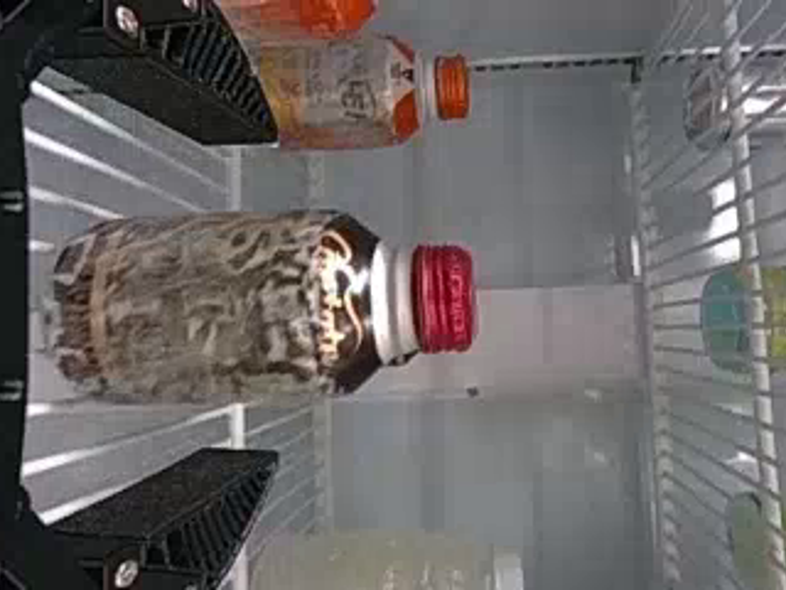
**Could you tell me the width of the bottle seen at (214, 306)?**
roughly 60 millimeters

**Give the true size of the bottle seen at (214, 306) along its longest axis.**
roughly 132 millimeters

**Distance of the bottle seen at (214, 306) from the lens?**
roughly 160 millimeters

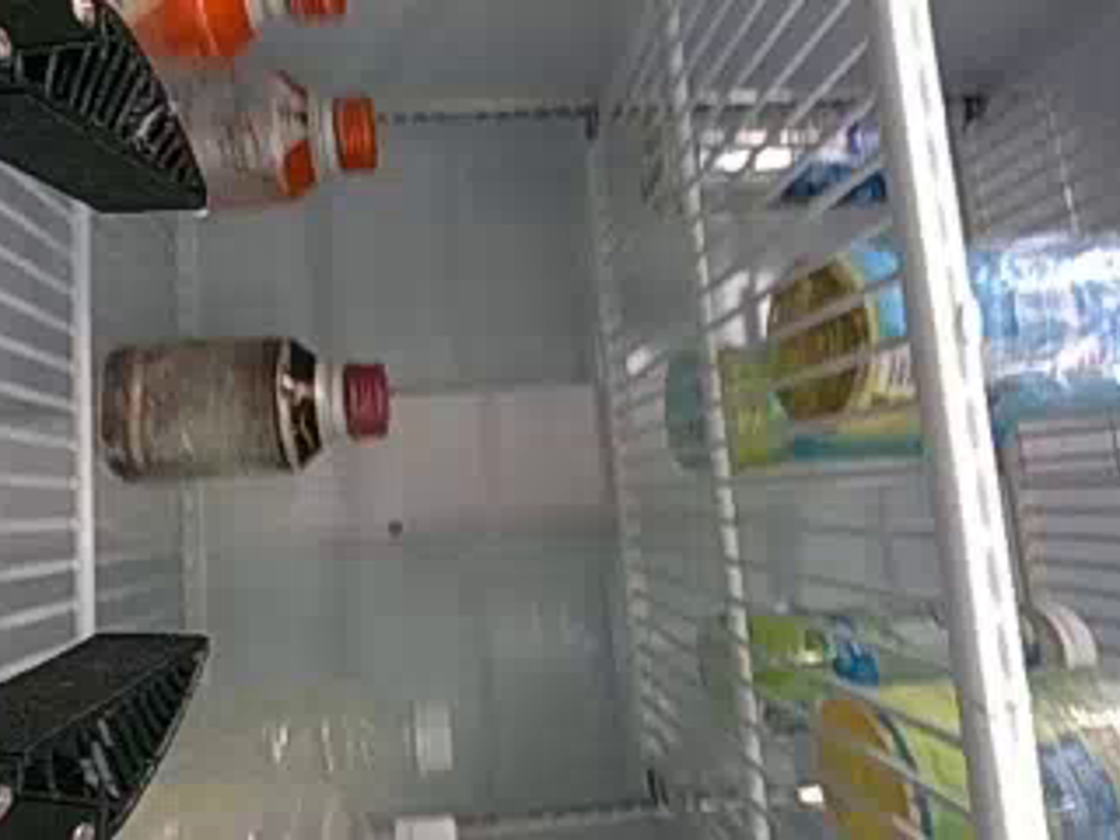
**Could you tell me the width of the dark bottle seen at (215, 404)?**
roughly 61 millimeters

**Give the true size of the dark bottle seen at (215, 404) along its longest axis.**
roughly 125 millimeters

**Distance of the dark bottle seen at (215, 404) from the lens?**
roughly 336 millimeters

